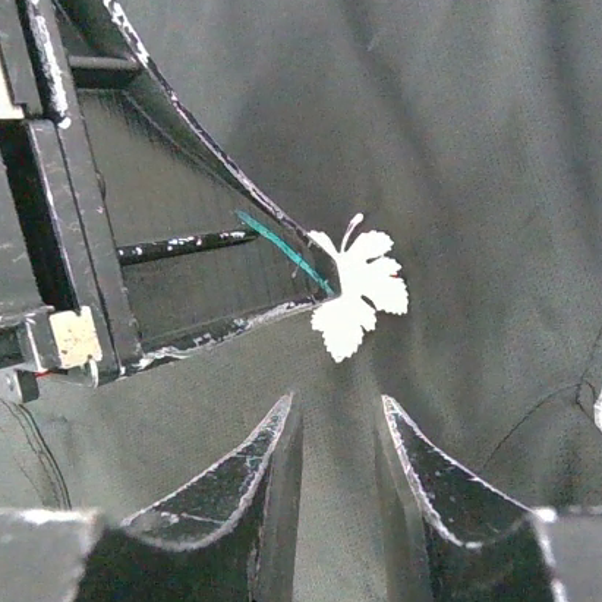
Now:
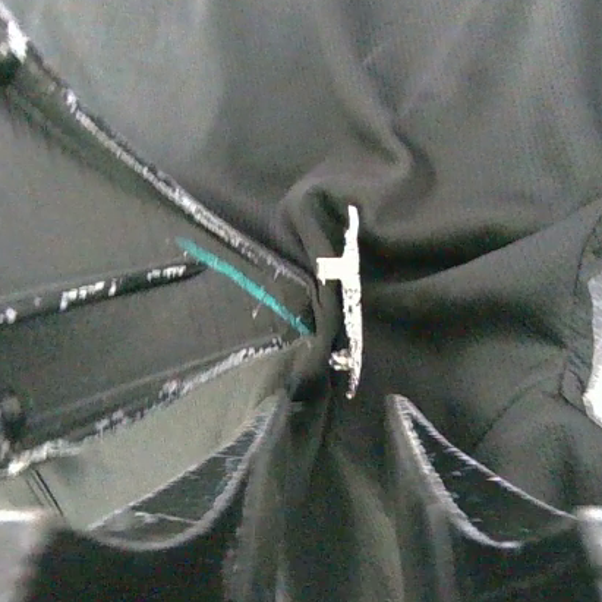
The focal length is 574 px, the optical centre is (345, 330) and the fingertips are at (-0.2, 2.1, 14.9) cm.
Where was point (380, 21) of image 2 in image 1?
[377, 10]
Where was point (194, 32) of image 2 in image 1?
[205, 22]
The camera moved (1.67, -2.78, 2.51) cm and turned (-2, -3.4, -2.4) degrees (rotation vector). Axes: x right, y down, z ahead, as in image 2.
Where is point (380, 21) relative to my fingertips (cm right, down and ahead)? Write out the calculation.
In image 1: (377, 10)
Lens distortion: small
Corrected for the turn = (377, 10) rotated by (2, 3.4, 2.4) degrees = (427, -16)
Shift in x = 427 - 380 = 47 px
Pixels from centre = 427 - 345 = 82 px
Depth = (focal length · move right - pixels from centre · move ahead) / shift = (574 · 1.67 - 82 · 2.51) / 47 = (958.58 - 205.82) / 47 = 752.76 / 47 = 16.0 cm
Right of the camera = (x - centre x) · depth / focal length = (380 - 345) · 16.0 / 574 = 1.0 cm
Down from the camera = (y - centre y) · depth / focal length = (21 - 330) · 16.0 / 574 = -8.6 cm
From the fingertips = (right, down, depth) - fingertips = (1.0, -8.6, 16.0) - (-0.2, 2.1, 14.9) = (1.2, -10.7, 1.1) cm
Between the fingers? no
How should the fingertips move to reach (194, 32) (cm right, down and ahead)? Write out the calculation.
In image 1: (205, 22)
Lens distortion: small
Corrected for the turn = (205, 22) rotated by (2, 3.4, 2.4) degrees = (252, -5)
Shift in x = 252 - 194 = 58 px
Pixels from centre = 252 - 345 = -93 px
Depth = (focal length · move right - pixels from centre · move ahead) / shift = (574 · 1.67 - (-93) · 2.51) / 58 = (958.58 - (-233.43)) / 58 = 1192.01 / 58 = 20.6 cm
Right of the camera ≈ -5.5 cm
Down from the camera ≈ -10.9 cm
From the fingertips = (right, down, depth) - fingertips = (-5.5, -10.9, 20.6) - (-0.2, 2.1, 14.9) = (-5.3, -13.0, 5.7) cm
Between the fingers? no
